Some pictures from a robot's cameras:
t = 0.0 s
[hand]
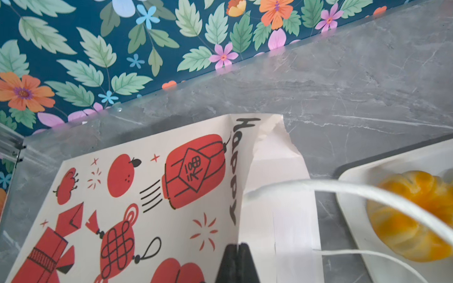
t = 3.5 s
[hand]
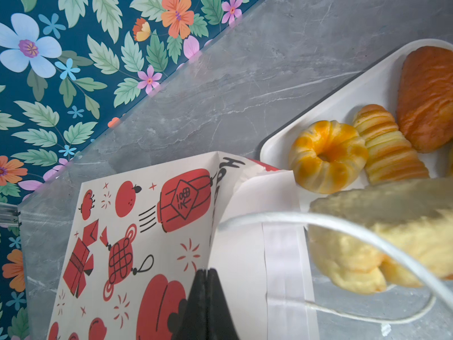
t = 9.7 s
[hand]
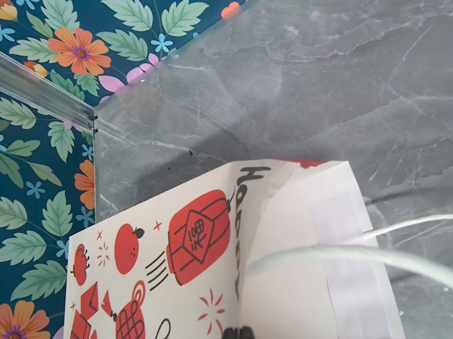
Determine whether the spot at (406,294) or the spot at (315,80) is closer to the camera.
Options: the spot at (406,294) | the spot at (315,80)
the spot at (406,294)
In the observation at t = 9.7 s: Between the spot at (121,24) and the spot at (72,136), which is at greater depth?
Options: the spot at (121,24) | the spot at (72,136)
the spot at (72,136)
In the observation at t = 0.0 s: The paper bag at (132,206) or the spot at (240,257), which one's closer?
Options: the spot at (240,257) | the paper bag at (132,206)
the spot at (240,257)
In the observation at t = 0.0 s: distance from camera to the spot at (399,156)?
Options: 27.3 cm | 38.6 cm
27.3 cm
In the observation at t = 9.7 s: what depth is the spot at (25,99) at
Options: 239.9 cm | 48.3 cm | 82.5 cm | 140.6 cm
48.3 cm
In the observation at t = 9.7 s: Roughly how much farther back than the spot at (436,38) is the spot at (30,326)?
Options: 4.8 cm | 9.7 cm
9.7 cm
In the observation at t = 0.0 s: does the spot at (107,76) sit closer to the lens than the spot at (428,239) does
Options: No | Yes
No
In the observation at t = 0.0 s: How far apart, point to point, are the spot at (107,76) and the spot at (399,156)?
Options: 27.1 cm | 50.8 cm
50.8 cm
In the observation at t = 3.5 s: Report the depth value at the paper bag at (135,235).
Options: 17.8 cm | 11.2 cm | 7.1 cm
17.8 cm
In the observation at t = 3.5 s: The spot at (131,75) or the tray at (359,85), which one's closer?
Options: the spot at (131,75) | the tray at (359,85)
the tray at (359,85)
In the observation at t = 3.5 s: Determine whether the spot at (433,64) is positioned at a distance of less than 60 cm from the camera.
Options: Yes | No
Yes
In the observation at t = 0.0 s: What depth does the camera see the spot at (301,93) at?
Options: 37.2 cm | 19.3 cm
37.2 cm
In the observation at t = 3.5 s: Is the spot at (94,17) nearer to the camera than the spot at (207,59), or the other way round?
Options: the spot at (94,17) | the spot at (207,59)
the spot at (94,17)
